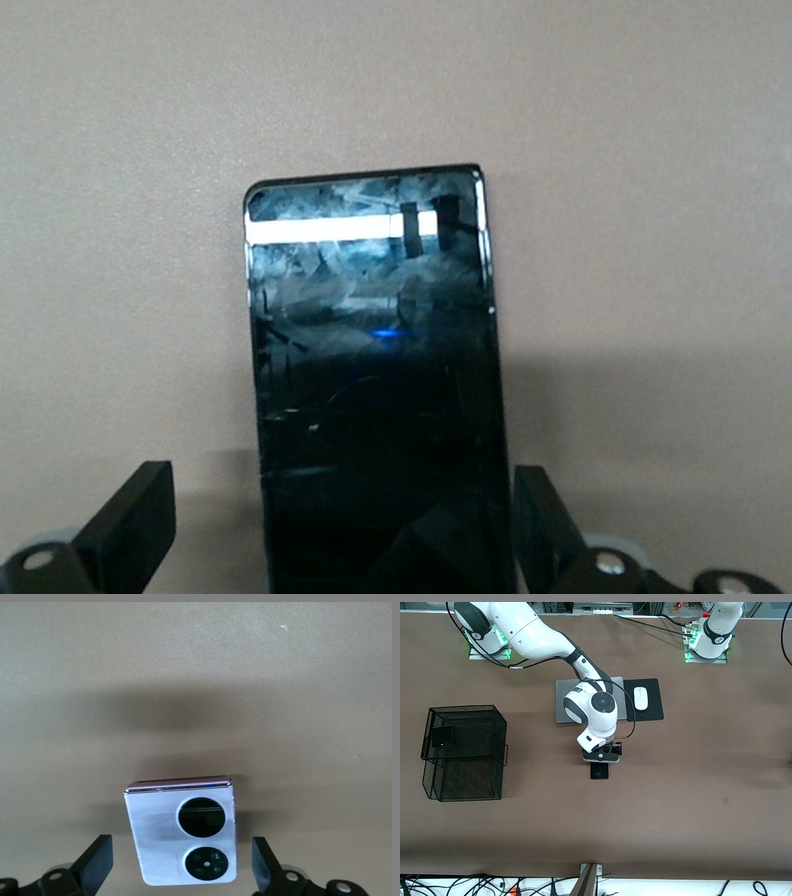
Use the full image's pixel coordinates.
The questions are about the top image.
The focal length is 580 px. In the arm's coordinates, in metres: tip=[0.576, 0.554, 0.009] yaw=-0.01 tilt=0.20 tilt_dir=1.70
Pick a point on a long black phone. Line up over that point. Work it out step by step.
Long black phone: at (374, 402)
Spot straight below the gripper: (350, 474)
Gap right in the picture ~ 0.008 m
Gap up in the picture ~ 0.021 m
Picture right, in the arm's axes = (cos(yaw), sin(yaw)) = (cos(-0.01), sin(-0.01)) = (1.000, -0.010)
Picture up, in the arm's axes = (-sin(yaw), cos(yaw)) = (0.010, 1.000)
Move = gap right * picture right + gap up * picture up = 0.008 * (1.000, -0.010) + 0.021 * (0.010, 1.000) = (0.008, 0.021) m
Target = tip + move = (0.576, 0.554) + (0.008, 0.021) = (0.584, 0.575) m
Distance to move = sqrt(0.008**2 + 0.021**2) = 0.022 m
Lined up to begin with (within 0.02 m)? 0.022 >= 0.02, so no
